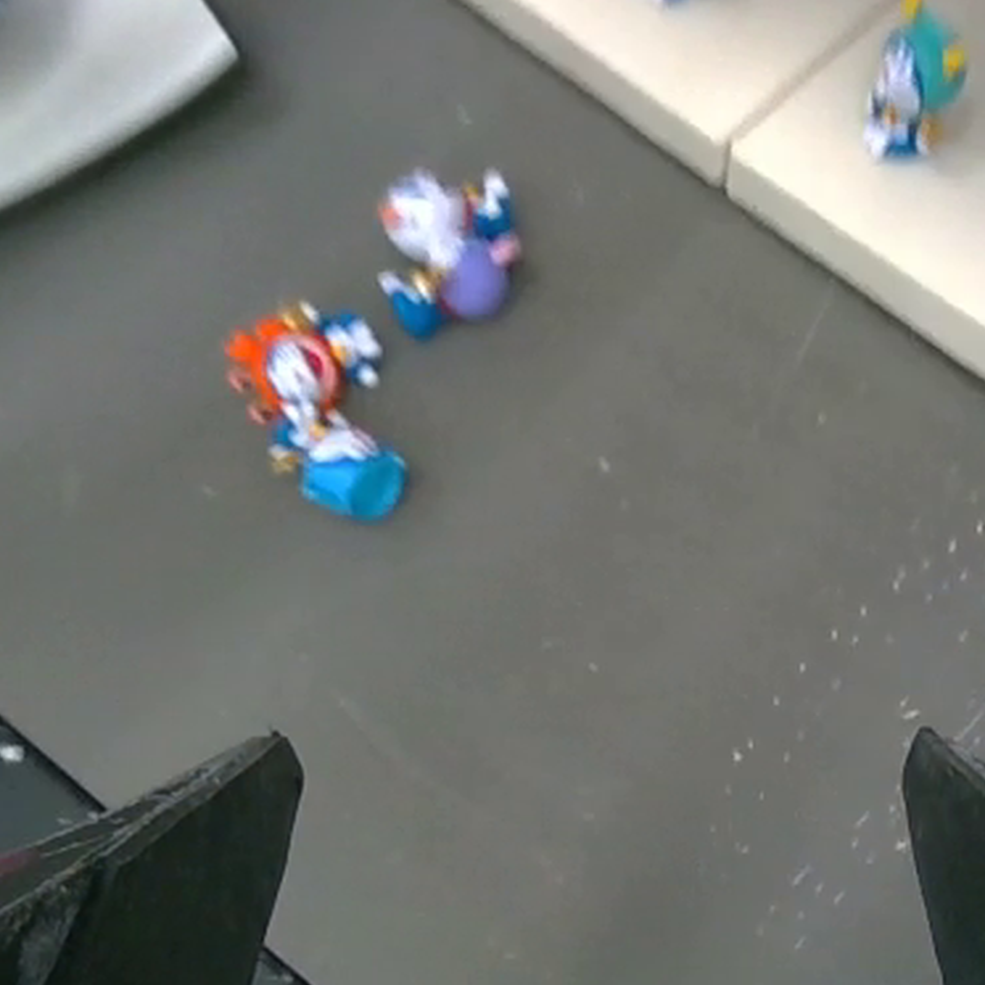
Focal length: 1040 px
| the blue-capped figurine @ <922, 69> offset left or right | right by 10 cm |
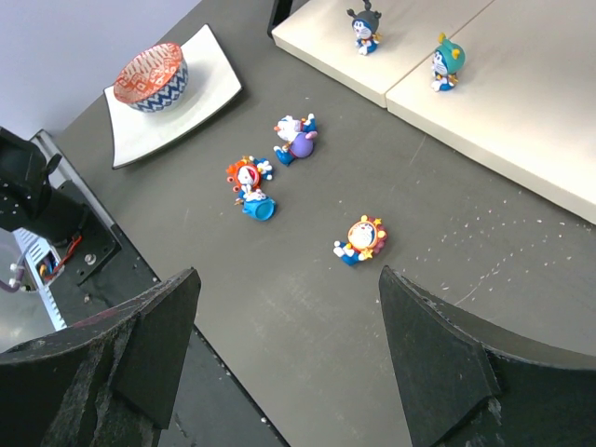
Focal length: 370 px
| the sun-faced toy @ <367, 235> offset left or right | right by 6 cm |
